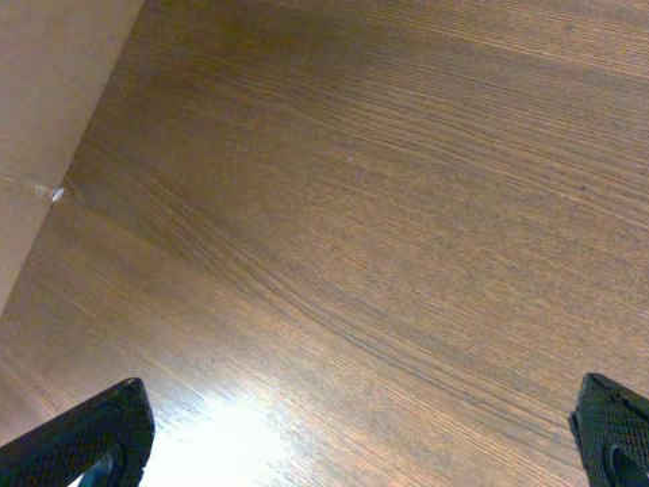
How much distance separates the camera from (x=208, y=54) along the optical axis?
496 millimetres

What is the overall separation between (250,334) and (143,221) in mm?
186

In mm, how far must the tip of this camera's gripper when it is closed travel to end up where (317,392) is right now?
284

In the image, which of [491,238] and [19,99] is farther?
[19,99]

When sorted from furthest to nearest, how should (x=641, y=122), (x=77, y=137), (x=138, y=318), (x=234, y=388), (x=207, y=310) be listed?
(x=77, y=137), (x=138, y=318), (x=207, y=310), (x=234, y=388), (x=641, y=122)

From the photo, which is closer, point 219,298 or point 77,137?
point 219,298

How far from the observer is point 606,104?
30.6 centimetres

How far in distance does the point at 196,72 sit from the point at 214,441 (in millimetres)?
380

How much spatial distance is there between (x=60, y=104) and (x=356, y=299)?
1.385 feet

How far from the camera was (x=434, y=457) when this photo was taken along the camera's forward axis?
0.314m

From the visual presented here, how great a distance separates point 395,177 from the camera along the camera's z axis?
1.214 feet

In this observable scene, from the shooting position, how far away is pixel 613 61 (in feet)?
1.017

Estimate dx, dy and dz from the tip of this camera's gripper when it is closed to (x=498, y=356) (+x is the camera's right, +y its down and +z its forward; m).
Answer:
(0.118, 0.048, 0.212)

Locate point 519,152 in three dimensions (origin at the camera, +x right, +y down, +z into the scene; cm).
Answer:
(15.2, -7.1, 32.8)

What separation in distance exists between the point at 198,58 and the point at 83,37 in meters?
0.140

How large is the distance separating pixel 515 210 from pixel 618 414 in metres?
0.269

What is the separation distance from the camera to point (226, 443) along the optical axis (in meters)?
0.393

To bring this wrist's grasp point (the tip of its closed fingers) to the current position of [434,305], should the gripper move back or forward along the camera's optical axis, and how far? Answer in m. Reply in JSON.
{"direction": "forward", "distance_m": 0.240}

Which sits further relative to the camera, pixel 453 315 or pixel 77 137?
pixel 77 137

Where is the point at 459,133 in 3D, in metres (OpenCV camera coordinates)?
(0.111, -0.091, 0.353)

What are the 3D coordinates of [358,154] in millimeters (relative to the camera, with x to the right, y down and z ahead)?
(31, -79, 390)

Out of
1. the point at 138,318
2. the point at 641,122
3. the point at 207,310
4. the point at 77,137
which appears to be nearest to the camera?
the point at 641,122

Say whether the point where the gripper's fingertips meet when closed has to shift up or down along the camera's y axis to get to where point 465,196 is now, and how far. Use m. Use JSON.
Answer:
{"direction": "up", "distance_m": 0.071}

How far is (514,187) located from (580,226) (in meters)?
0.056

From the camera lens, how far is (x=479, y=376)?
1.017 ft

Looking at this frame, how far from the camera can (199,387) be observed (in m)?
0.417

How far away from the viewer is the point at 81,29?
522mm
